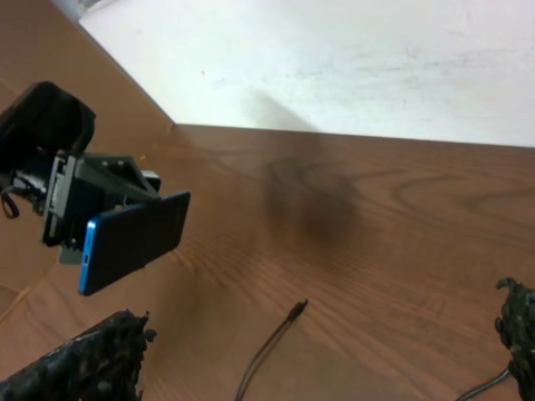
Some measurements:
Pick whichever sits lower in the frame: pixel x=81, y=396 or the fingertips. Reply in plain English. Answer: In the frame, pixel x=81, y=396 appears lower than the fingertips.
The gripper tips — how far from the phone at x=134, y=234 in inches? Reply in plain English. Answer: Measured from the fingertips, the phone at x=134, y=234 is 11.9 inches away.
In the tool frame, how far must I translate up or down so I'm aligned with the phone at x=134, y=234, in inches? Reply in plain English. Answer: The TCP, moving up or down in the end effector's frame to center on the phone at x=134, y=234, needs to go 4.1 inches down.
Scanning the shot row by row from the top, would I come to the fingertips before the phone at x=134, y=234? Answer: No.
